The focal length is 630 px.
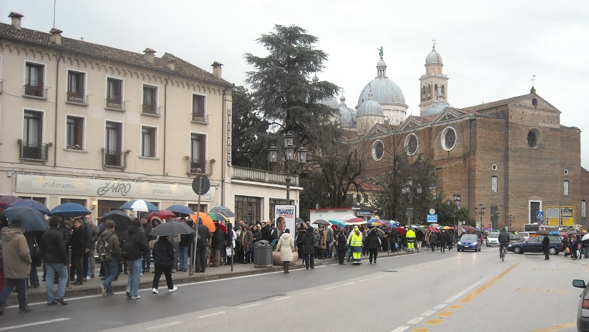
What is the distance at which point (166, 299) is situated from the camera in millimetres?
13742

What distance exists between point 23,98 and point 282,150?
2099cm

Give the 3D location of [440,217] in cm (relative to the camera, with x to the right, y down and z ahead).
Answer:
(1733, 614, 7431)

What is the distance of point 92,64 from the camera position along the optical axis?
30547 mm

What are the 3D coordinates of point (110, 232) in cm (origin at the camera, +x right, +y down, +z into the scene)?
(-447, 160, 1523)

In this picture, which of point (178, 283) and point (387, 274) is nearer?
point (178, 283)

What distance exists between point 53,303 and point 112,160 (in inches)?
759

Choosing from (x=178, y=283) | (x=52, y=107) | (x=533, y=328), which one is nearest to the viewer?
(x=533, y=328)

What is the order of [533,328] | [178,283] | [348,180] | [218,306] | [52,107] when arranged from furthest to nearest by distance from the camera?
[348,180], [52,107], [178,283], [218,306], [533,328]

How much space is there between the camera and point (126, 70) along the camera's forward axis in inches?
1260

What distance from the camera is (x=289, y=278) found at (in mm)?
19594

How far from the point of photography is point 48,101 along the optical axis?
28.7 metres

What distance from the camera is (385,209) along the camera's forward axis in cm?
6350

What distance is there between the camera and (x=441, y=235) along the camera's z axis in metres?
44.2

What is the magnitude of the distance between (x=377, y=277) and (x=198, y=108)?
61.7 ft

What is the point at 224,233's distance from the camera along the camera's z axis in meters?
23.3

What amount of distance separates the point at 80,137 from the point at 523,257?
91.3ft

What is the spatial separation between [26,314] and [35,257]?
2678mm

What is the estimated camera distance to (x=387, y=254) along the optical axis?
119ft

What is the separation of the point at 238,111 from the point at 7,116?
27499mm

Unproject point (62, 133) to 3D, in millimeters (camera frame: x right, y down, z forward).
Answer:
(-10799, -1509, 29250)

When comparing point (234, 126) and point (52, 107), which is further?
point (234, 126)

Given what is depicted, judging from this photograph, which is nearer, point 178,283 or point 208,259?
point 178,283
